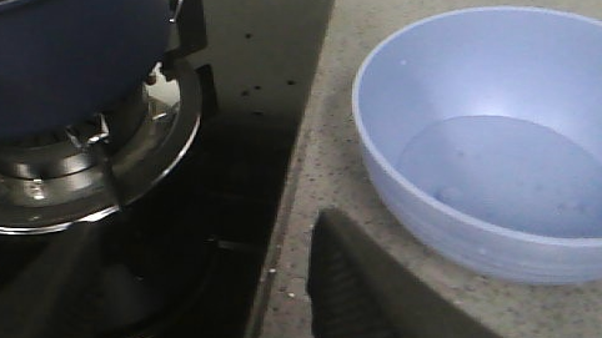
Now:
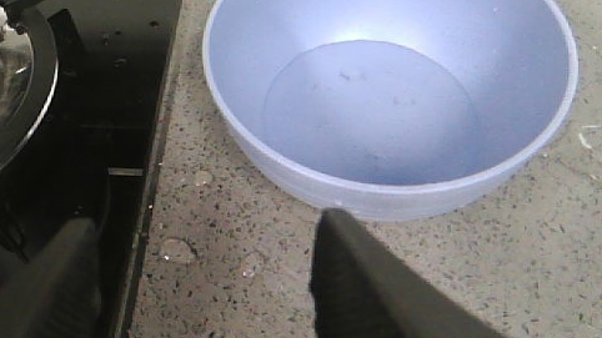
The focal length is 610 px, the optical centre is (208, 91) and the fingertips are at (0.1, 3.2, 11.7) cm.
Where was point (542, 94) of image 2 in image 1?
out of view
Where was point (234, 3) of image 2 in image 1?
[381, 62]
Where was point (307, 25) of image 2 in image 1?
[447, 95]
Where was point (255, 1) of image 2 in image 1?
[399, 65]
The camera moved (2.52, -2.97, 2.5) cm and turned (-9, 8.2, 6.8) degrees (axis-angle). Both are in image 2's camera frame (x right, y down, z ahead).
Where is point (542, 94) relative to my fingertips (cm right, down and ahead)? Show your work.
Same point in image 1: out of view, so can't triangulate
Depth ≈ 24.2 cm
Right of the camera ≈ 13.1 cm
Down from the camera ≈ 0.1 cm
From the fingertips = (right, down, depth) − fingertips = (13.1, 0.1, 24.2) − (0.1, 3.2, 11.7) = (13.0, -3.1, 12.5) cm
Would the fingertips close on that exact spot? no
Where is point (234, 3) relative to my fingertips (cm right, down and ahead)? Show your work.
Same point in image 1: (381, 62)
Lens distortion: small
With the camera's turn undone = (381, 62) rotated by (9, -8.2, -6.8) degrees = (282, -48)
Shift in y = -48 − 3 = -51 px
Pixels from centre = -48 − 91 = -139 px
Depth = (focal length × move down − pixels from centre × move ahead) / shift = (610 × (-2.97) − (-139) × 2.5) / (-51) = (-1811.7 − (-347.5)) / (-51) = -1464.2 / (-51) = 28.7 cm
Right of the camera = (x − centre x) × depth / focal length = (234 − 208) × 28.7 / 610 = 1.2 cm
Down from the camera = (y − centre y) × depth / focal length = (3 − 91) × 28.7 / 610 = -4.1 cm
From the fingertips = (right, down, depth) − fingertips = (1.2, -4.1, 28.7) − (0.1, 3.2, 11.7) = (1.1, -7.3, 17.0) cm
Would the fingertips close on that exact spot? no
